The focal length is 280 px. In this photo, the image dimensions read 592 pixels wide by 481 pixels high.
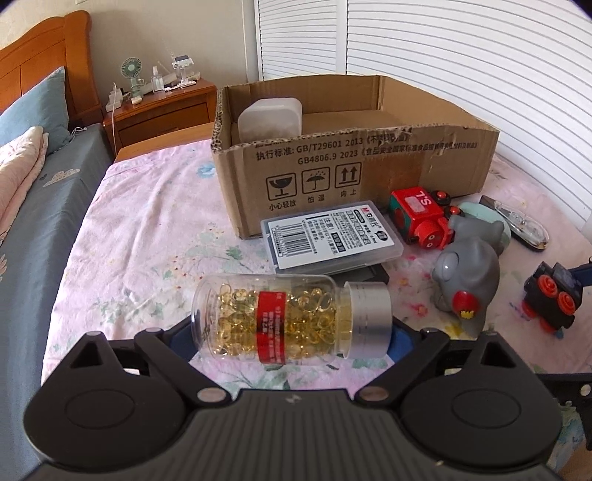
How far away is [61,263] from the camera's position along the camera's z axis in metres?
0.358

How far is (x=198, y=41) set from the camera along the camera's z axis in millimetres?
1039

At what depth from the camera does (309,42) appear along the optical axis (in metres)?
0.796

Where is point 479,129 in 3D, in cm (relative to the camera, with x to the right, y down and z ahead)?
(15.9, -10.1, 17.9)

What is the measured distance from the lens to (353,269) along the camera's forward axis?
0.174 meters

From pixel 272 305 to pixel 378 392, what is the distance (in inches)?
2.46

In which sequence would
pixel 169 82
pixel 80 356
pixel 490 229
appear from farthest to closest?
pixel 169 82 > pixel 490 229 > pixel 80 356

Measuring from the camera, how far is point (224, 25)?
3.396 ft

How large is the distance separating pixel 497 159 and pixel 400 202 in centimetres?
25.0

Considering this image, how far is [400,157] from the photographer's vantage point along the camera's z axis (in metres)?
0.185

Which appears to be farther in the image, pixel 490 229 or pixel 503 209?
pixel 503 209

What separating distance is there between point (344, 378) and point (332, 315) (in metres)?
0.047

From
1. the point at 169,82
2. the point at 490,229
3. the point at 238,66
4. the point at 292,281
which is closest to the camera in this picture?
the point at 292,281

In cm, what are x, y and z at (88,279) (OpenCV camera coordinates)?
(-17.2, 2.6, 18.5)

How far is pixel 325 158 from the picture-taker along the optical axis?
172 millimetres

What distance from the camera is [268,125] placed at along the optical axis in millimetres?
258

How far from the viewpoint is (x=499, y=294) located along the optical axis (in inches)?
6.26

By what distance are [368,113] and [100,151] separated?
896 millimetres

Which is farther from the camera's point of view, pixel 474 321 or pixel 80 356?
pixel 474 321

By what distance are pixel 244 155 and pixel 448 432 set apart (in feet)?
0.531

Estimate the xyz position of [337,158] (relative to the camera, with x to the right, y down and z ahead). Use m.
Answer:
(0.029, -0.060, 0.174)

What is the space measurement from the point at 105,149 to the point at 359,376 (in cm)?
110.7

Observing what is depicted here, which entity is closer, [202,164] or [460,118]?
[460,118]
